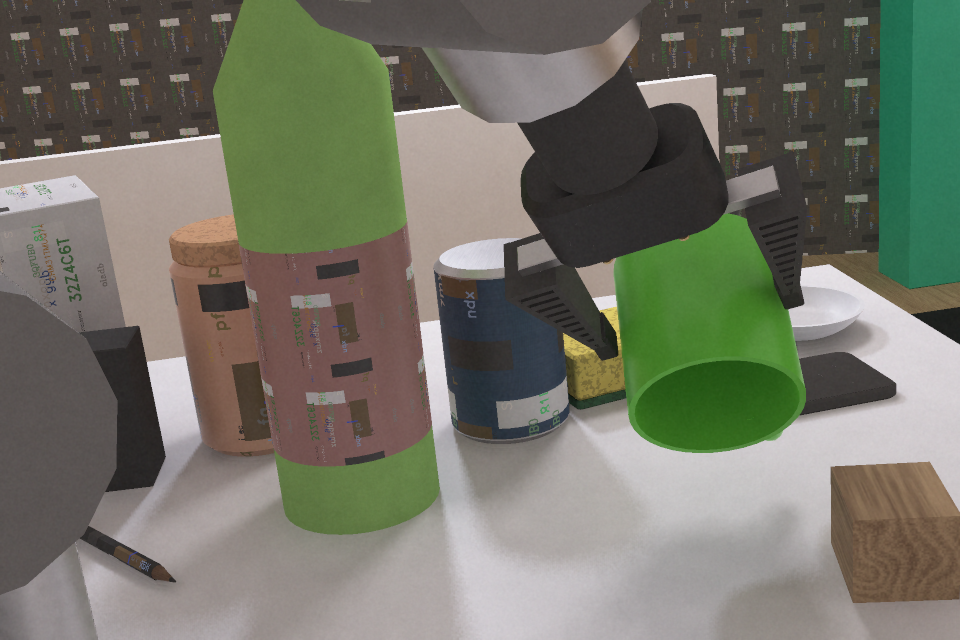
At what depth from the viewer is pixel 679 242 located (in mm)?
569

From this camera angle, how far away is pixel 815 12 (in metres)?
3.418

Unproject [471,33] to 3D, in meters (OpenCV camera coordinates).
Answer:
(-0.003, -0.085, 0.354)

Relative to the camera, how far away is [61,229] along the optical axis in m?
0.746

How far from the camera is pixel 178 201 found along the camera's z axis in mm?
1196

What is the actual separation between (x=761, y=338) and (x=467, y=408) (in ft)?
0.759

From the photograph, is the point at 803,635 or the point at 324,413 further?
the point at 324,413

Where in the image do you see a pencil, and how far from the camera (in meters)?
(126, 555), 0.620 meters

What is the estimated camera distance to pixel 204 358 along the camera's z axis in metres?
0.720

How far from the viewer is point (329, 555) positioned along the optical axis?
614 millimetres

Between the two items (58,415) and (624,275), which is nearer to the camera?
(58,415)

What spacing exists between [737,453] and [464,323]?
6.79 inches

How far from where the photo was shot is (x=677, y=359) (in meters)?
0.533

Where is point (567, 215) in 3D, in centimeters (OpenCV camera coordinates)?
(3.5, -4.2, 48.4)

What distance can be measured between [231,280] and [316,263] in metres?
0.131

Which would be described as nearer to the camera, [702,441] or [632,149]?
[632,149]

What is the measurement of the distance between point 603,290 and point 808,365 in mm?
533

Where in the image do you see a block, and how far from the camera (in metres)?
(895, 533), 0.514 metres

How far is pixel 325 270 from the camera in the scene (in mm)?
586
